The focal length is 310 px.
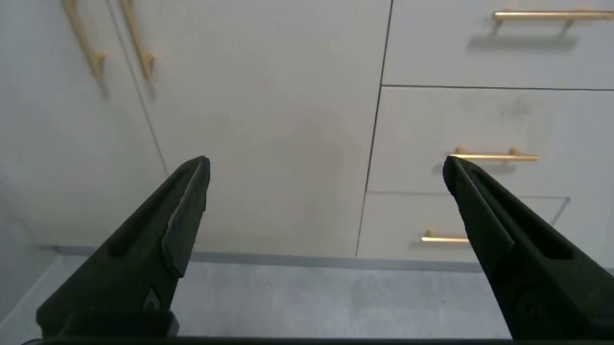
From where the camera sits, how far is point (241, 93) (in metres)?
0.476

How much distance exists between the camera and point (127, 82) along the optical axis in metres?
0.480

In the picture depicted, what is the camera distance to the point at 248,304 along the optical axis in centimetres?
76.0

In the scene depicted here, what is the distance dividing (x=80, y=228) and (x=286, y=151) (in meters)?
0.534

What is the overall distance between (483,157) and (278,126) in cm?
33.1

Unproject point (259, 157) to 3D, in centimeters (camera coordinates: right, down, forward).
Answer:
(-7.9, -2.7, 54.7)

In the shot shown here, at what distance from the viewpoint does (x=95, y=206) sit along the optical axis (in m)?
0.661

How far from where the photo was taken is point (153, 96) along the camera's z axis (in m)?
0.491

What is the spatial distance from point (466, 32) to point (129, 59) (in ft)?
1.538

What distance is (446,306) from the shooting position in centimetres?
72.5

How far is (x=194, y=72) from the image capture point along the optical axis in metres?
0.460

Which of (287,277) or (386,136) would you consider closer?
(386,136)

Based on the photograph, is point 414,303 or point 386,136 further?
point 414,303

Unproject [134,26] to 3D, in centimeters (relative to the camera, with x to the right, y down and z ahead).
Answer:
(-22.8, -19.8, 42.1)

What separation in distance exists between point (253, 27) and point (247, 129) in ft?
0.524

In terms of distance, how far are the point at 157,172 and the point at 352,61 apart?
0.405m

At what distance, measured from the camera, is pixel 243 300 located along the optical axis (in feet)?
2.517

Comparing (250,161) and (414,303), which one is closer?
(250,161)

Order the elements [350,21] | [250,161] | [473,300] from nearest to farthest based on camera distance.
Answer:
[350,21] → [250,161] → [473,300]

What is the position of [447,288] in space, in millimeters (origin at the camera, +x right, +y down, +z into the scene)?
(339, 275, 747)

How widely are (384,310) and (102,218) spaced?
66.3 cm

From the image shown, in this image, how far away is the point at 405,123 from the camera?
489 millimetres

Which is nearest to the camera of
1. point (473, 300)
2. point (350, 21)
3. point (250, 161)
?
point (350, 21)
